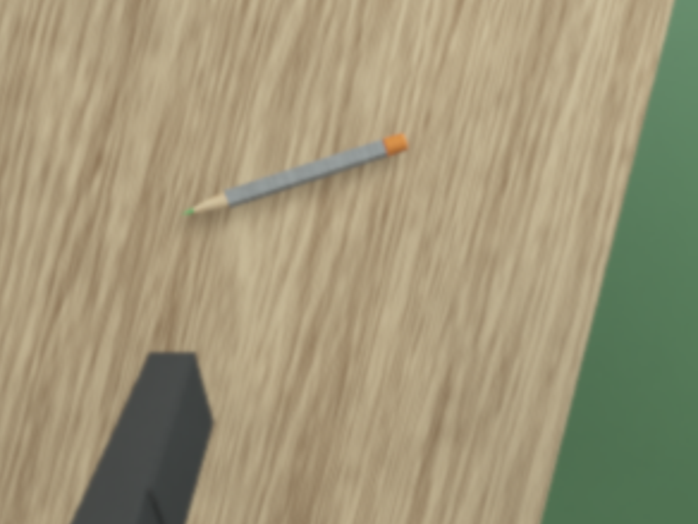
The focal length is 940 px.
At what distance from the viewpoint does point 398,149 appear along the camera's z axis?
43.2cm

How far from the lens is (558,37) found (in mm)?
441

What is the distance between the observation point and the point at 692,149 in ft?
3.761

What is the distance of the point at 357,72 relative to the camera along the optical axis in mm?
436

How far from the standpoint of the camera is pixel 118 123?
0.431 metres

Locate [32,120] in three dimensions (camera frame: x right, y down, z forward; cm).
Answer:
(-13.6, -6.1, 42.9)

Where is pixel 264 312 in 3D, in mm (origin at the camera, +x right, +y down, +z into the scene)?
(-38, 23, 440)

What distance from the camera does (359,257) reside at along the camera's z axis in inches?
17.38

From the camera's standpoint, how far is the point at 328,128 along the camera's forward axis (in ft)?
1.433

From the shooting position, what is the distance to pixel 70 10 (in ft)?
1.400
